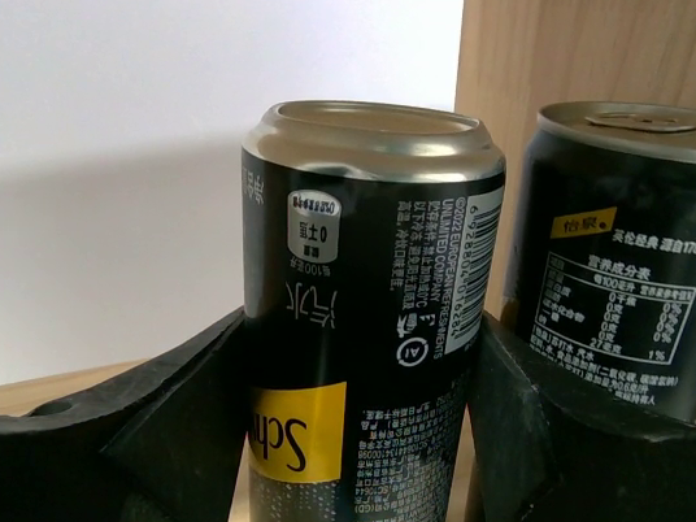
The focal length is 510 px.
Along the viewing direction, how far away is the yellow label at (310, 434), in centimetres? Roughly 10.5 centimetres from the viewpoint.
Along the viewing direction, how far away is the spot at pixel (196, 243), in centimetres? Roughly 39.0 centimetres from the viewpoint.
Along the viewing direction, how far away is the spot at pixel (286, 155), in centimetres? Roughly 9.0 centimetres from the viewpoint.
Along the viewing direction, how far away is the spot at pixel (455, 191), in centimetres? Roughly 8.9 centimetres from the viewpoint.
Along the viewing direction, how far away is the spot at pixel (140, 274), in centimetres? Roughly 39.0 centimetres from the viewpoint.
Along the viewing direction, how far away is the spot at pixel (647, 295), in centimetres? Roughly 10.0 centimetres from the viewpoint.
